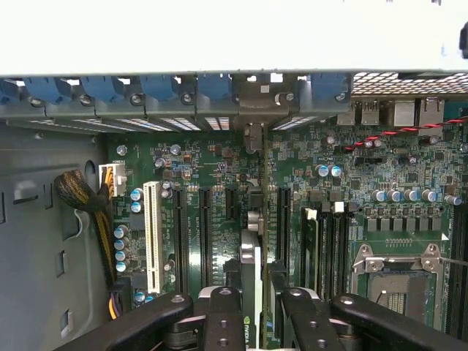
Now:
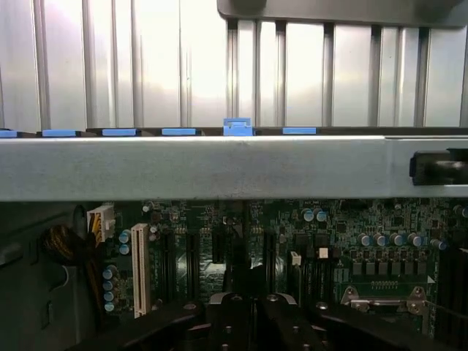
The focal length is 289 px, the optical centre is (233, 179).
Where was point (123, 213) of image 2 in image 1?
[134, 173]
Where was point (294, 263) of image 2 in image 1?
[309, 217]
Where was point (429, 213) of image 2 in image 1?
[443, 169]
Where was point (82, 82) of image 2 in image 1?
hidden
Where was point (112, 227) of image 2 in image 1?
[124, 185]
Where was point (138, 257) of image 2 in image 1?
[151, 214]
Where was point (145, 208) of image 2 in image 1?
[157, 163]
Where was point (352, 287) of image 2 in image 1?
[366, 244]
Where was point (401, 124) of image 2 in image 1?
hidden
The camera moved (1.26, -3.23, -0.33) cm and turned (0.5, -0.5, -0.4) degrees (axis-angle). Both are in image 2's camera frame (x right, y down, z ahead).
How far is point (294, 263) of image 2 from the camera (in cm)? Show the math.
In image 1: (309, 217)
Lens distortion: small
Corrected for the turn = (309, 217) rotated by (-0.5, 0.5, 0.4) degrees = (312, 220)
Parallax in y = 220 - 263 = -43 px
Pixels from centre = 220 - 179 = 41 px
Depth = (focal length * move down - pixels from centre * move ahead) / parallax = (289 * (-3.23) - 41 * (-0.33)) / (-43) = (-933.47 - (-13.53)) / (-43) = -919.94 / (-43) = 21.4 cm
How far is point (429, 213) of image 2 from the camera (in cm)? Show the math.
In image 1: (443, 169)
Lens distortion: small
Corrected for the turn = (443, 169) rotated by (-0.5, 0.5, 0.4) degrees = (447, 173)
Parallax in y = 173 - 213 = -40 px
Pixels from centre = 173 - 179 = -6 px
Depth = (focal length * move down - pixels from centre * move ahead) / parallax = (289 * (-3.23) - (-6) * (-0.33)) / (-40) = (-933.47 - 1.98) / (-40) = -935.45 / (-40) = 23.4 cm
